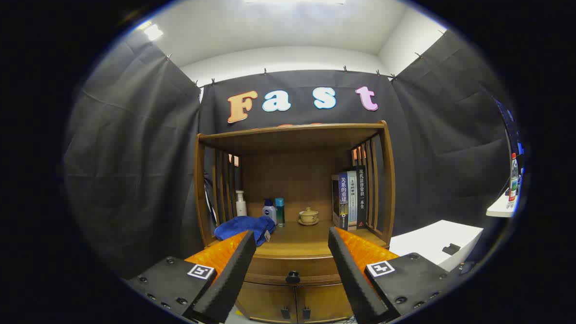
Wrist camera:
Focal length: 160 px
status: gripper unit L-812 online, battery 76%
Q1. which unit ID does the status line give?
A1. L-812

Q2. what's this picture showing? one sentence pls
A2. A fisheye view of a gripper facing an open wooden cabinet with a few items on its shelf, with dark curtains around it and letters spelling "Fast" above.

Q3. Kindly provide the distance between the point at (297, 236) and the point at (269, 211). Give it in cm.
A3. 19.6

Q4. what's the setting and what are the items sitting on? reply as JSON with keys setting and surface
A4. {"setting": "indoor area enclosed by dark curtains", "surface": "wooden cabinet shelf"}

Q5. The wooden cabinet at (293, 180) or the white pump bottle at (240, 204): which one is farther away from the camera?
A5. wooden cabinet

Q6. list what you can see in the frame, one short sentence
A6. A wooden cabinet with books, bottles, a small lidded pot and a blue cloth, plus colored letters on a dark curtain and two gripper jaws.

